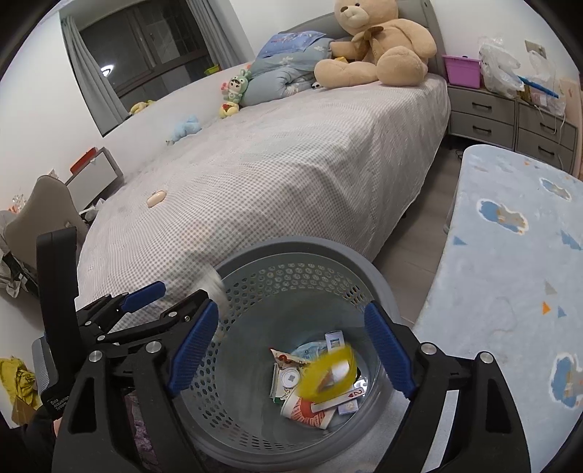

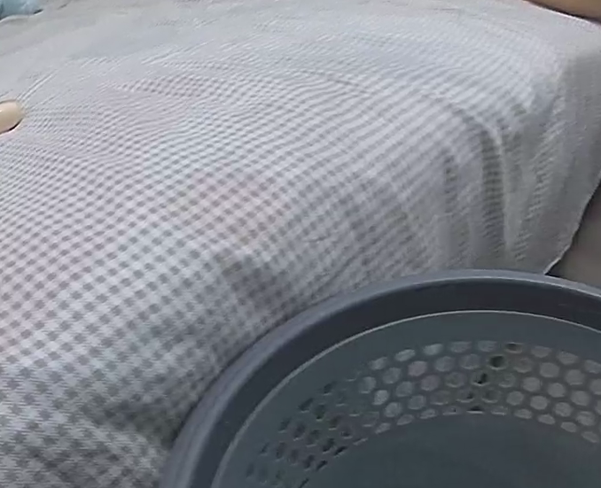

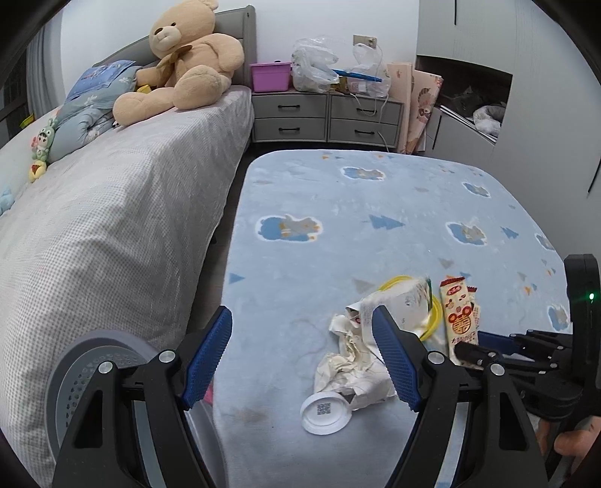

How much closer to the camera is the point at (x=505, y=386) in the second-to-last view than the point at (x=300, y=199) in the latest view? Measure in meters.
0.079 meters.

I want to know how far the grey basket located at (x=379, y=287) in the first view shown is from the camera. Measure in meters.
0.187 meters.

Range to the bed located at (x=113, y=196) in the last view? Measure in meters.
0.305 meters.

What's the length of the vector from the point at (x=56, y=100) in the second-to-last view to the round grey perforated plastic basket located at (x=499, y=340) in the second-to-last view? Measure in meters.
0.355 meters.

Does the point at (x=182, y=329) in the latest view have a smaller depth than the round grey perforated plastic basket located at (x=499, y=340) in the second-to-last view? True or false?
False.

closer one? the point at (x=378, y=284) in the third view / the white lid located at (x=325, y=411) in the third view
The white lid located at (x=325, y=411) in the third view.

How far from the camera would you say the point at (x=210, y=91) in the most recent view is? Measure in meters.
0.667 meters.

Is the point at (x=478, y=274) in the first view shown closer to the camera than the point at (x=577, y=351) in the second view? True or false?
True.

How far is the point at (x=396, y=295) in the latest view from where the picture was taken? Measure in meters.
0.171 meters.

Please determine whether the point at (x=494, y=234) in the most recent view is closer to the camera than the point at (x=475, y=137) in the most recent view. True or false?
True.

